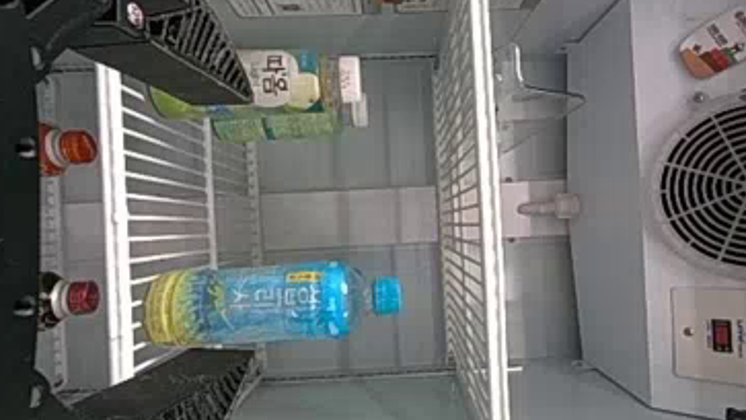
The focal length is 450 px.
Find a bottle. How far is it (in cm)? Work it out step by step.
Position in the image: (292, 303)
Endpoints: (144, 312), (400, 296)
Span in the image = √((400 - 144)² + (312 - 296)²) = 256 px
True span ≈ 20.8 cm
Depth = focal length · true span / span in the image = 450 · 20.8 / 256 = 36.6 cm
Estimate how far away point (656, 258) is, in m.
0.481
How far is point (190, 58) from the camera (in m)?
0.148
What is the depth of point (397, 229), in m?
0.669
